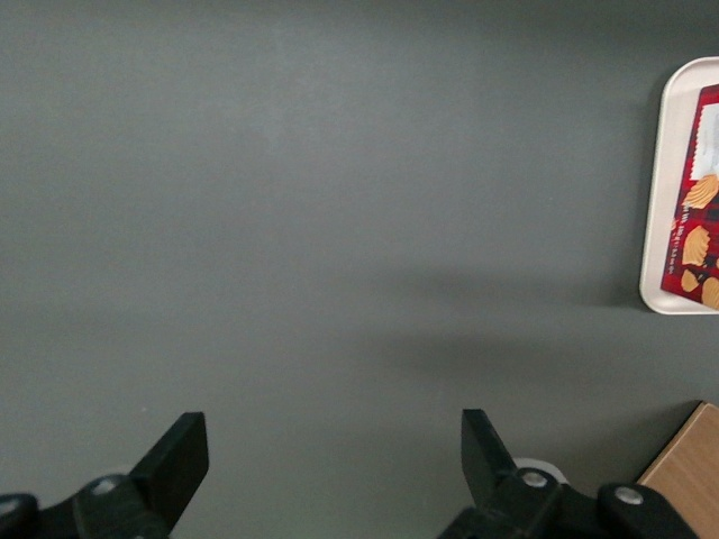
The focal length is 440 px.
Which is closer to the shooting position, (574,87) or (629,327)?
(574,87)

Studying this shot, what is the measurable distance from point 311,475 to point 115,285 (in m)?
0.349

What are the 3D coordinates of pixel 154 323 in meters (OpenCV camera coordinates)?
(-0.259, 0.060, 0.540)

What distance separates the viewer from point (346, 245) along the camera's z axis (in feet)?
1.645

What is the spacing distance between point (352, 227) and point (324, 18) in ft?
0.716

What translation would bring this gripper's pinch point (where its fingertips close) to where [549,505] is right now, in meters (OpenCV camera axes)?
(0.053, -0.002, -0.070)

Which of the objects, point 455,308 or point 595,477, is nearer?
point 455,308

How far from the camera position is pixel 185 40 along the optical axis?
461mm

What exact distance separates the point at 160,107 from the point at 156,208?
0.112m

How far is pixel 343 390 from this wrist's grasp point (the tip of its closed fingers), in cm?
39.3

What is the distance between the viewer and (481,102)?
45.7 centimetres

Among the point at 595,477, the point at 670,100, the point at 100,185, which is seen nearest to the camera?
the point at 670,100

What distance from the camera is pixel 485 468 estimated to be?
115 millimetres

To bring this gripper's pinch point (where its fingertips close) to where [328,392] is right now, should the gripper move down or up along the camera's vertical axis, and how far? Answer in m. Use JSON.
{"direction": "down", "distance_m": 0.095}

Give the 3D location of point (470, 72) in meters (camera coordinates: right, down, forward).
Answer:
(0.112, -0.211, 0.451)

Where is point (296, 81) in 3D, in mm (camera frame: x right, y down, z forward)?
(-71, -207, 463)

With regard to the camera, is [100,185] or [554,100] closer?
[554,100]

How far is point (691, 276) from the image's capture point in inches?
17.48

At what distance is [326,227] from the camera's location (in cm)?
49.8

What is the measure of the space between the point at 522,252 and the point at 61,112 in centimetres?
54.3

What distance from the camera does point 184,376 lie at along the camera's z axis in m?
0.555

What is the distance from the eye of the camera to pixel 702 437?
49.4 centimetres

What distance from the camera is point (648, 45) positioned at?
1.427 ft

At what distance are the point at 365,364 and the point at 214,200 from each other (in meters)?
0.264

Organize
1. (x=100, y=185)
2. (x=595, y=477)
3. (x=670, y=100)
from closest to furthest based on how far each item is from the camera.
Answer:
(x=670, y=100), (x=100, y=185), (x=595, y=477)

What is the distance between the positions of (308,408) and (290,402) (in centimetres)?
2.4

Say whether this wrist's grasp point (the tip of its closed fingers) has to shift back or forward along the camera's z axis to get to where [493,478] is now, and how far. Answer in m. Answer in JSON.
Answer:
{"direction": "back", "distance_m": 0.052}
